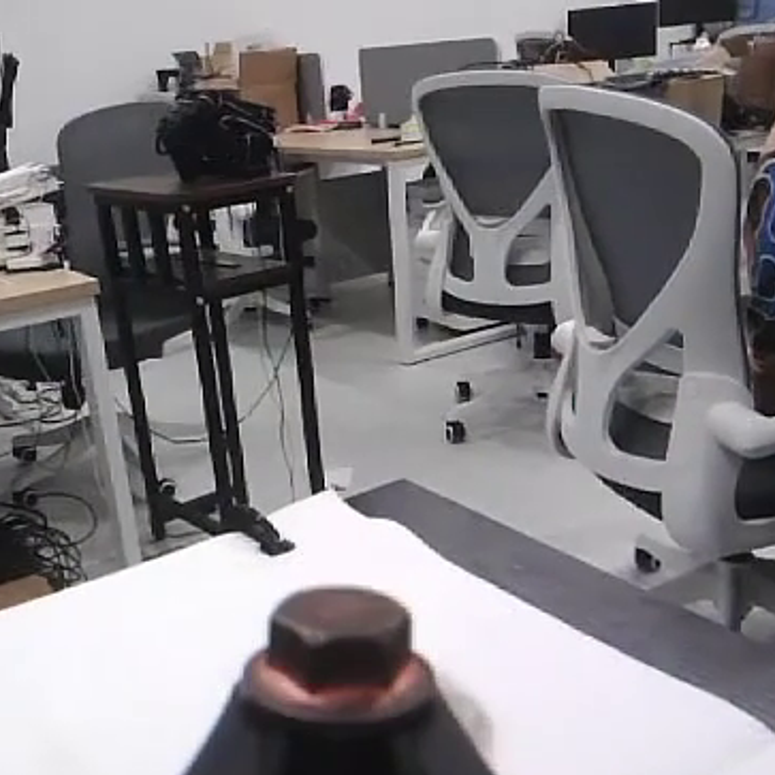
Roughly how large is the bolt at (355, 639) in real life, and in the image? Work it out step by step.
True size ≈ 1.4 cm
Edge pixels: (270, 639), (410, 639)
Apparent size = 410 - 270 = 140 px
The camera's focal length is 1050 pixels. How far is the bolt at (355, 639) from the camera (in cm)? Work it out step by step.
Distance = focal length · true size / apparent size = 1050 · 1.4 / 140 = 10.5 cm
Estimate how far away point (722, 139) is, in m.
1.292
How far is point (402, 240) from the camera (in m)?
3.705
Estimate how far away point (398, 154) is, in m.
3.560
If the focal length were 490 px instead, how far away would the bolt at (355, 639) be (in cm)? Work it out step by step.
Distance = focal length · true size / apparent size = 490 · 1.4 / 140 = 4.9 cm
